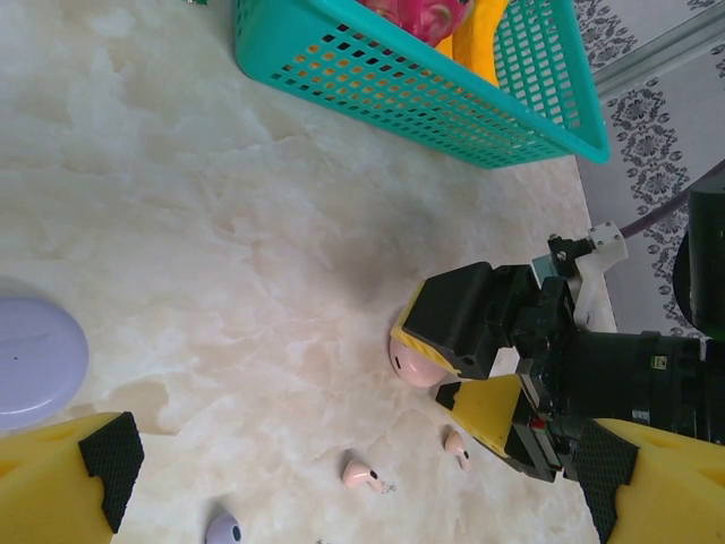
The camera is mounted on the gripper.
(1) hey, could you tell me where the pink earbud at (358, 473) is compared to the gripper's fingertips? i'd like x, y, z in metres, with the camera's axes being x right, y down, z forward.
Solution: [0.001, 0.079, 0.162]
